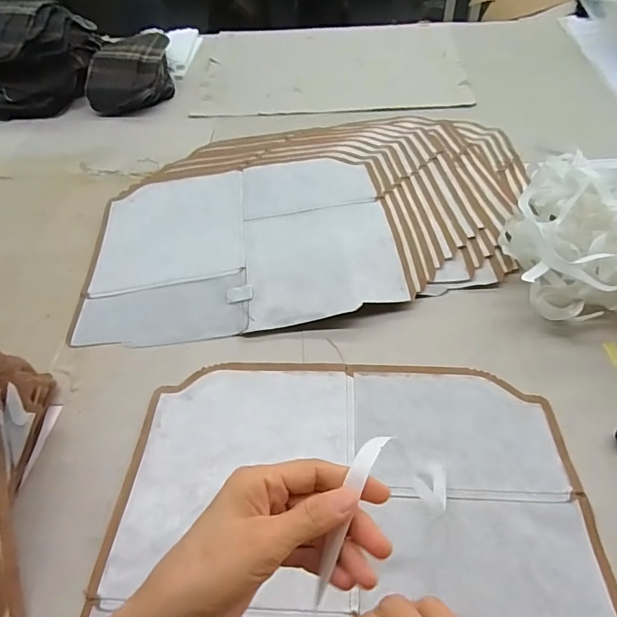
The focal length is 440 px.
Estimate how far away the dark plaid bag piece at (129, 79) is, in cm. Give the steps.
Endpoints: (84, 85), (174, 85)
Real span ≈ 18.4 cm
Span in the image = 174 - 84 = 90 px
Distance from the camera = focal length · real span / span in the image = 440 · 18.4 / 90 = 90.0 cm
